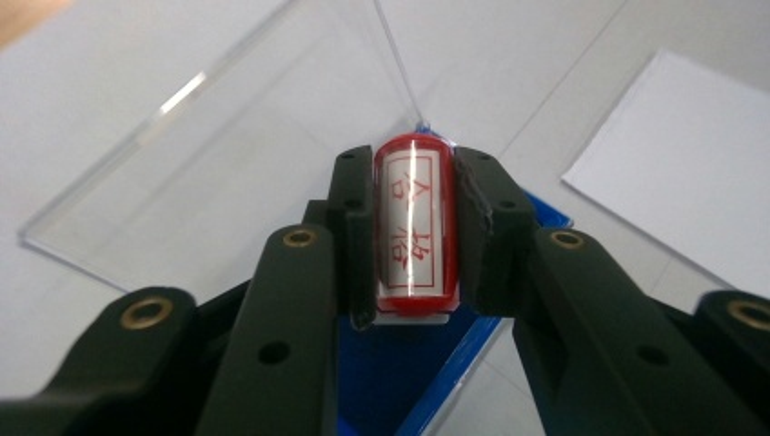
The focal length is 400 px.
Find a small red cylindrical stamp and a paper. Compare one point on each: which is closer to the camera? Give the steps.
Small red cylindrical stamp: pixel (414, 244), depth: about 10.1 cm
Paper: pixel (669, 168), depth: about 19.3 cm
Compare the depths: 10.1 < 19.3
Closer to the camera: small red cylindrical stamp
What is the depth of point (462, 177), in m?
0.10
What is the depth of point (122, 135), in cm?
22.6
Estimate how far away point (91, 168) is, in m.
0.22
